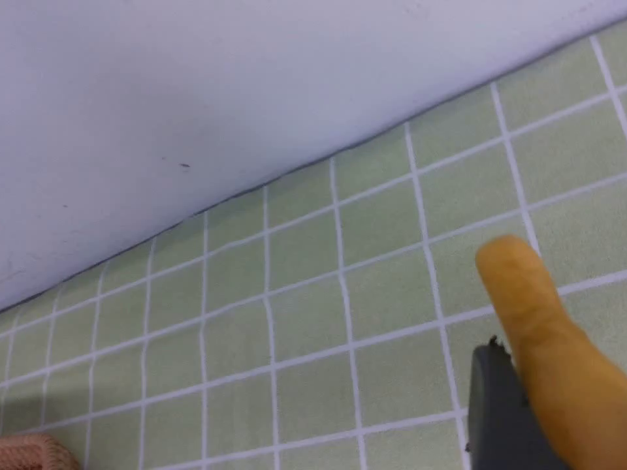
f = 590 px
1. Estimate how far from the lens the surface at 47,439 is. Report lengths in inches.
14.2in from the camera.
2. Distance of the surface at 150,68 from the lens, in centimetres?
Looks like 26.1cm.
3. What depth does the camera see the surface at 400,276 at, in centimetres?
Approximately 29.0cm.
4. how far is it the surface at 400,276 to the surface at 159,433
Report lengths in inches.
roughly 6.9in
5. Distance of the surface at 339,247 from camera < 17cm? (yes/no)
No
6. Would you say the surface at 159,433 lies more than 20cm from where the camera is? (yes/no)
Yes
